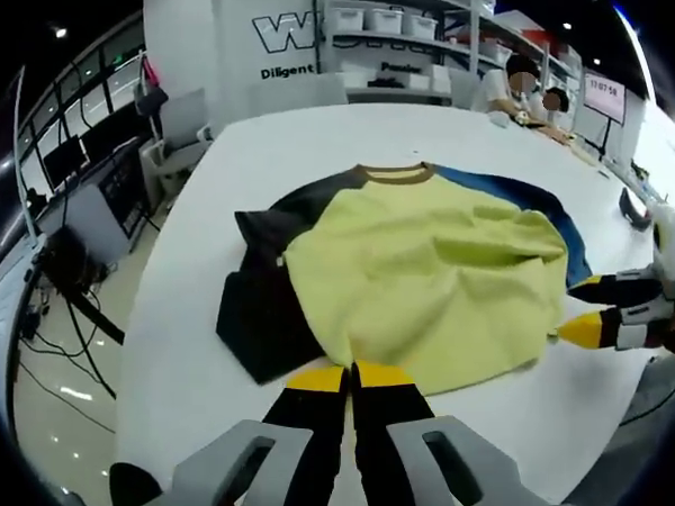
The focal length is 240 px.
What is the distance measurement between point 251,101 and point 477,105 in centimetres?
146.5

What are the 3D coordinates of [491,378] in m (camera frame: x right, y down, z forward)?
(0.122, 0.099, 0.141)

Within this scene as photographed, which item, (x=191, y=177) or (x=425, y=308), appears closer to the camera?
(x=425, y=308)

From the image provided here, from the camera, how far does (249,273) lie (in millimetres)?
207

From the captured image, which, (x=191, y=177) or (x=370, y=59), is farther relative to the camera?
(x=370, y=59)

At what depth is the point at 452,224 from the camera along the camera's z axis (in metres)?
0.258

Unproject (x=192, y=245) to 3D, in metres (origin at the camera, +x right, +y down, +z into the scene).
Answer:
(-0.191, -0.010, 0.274)

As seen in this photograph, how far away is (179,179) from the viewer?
5.508ft

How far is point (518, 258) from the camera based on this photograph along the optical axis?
0.693 ft

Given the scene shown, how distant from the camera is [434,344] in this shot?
0.160 meters

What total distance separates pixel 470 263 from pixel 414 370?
124 mm

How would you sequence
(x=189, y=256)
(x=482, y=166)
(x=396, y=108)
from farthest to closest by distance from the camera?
(x=396, y=108)
(x=482, y=166)
(x=189, y=256)

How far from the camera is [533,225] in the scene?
24.0 cm

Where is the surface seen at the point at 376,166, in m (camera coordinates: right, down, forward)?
(0.067, -0.150, 0.393)

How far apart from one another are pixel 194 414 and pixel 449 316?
0.737 ft

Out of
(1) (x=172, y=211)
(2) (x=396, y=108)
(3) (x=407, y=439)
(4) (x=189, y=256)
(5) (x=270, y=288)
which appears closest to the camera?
(3) (x=407, y=439)

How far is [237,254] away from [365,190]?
0.605 feet

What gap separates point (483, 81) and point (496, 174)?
1.404 metres

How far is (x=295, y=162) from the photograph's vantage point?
422mm

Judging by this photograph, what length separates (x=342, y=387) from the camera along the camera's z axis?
8.9cm

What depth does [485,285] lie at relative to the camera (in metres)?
0.187

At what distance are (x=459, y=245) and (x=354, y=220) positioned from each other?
118mm
